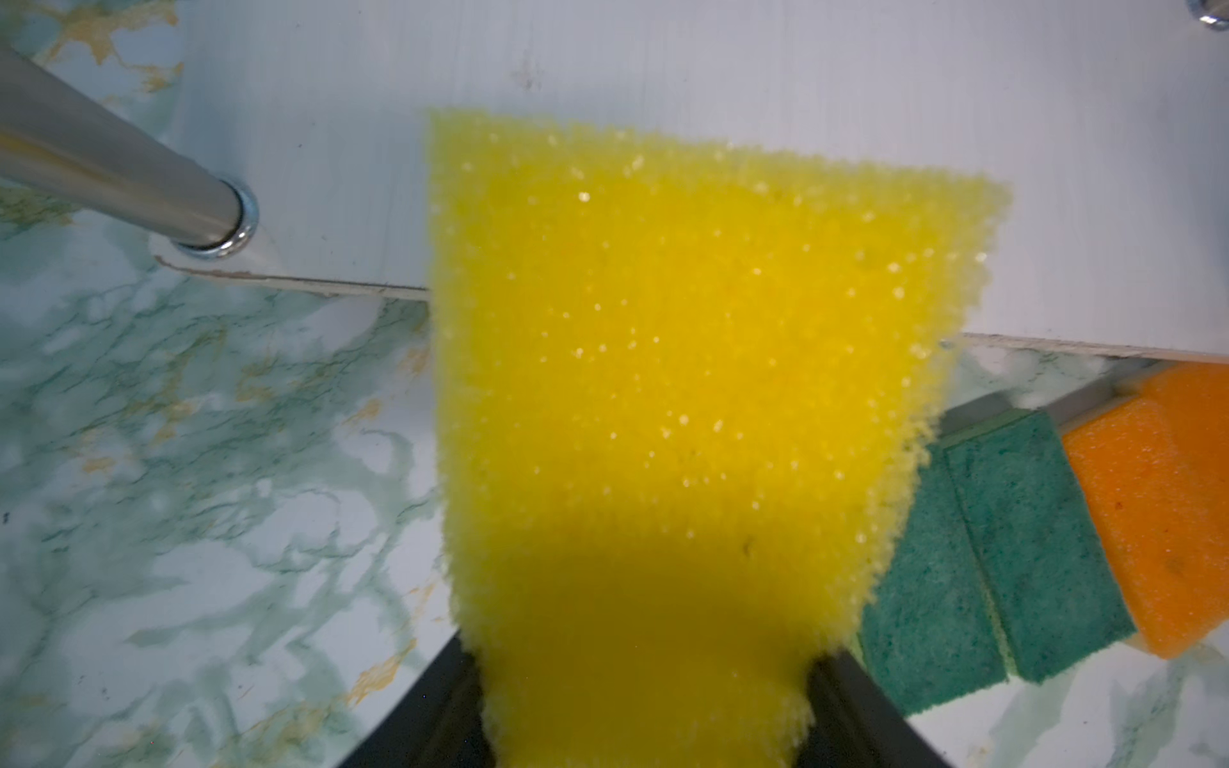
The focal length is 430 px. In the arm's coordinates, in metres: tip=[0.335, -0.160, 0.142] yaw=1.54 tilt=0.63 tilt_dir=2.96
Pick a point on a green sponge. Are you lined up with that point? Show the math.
Green sponge: at (1039, 550)
Going straight down, the gripper lands at: (616, 531)
Offset right in the image: about 0.225 m
Offset up in the image: about -0.025 m
Image right, in the arm's axes = (cos(yaw), sin(yaw)) = (cos(1.54), sin(1.54)) = (0.031, 1.000)
Image up, in the arm's axes = (-sin(yaw), cos(yaw)) = (-1.000, 0.031)
Move = offset right * image right + offset up * image up = 0.225 * (0.031, 1.000) + (-0.025) * (-1.000, 0.031) = (0.032, 0.224) m
Goal = tip + move = (0.335, -0.160) + (0.032, 0.224) = (0.367, 0.064) m
Length of the move = sqrt(0.032^2 + 0.224^2) = 0.226 m
Lined up (within 0.02 m)? 0.226 >= 0.02, so no
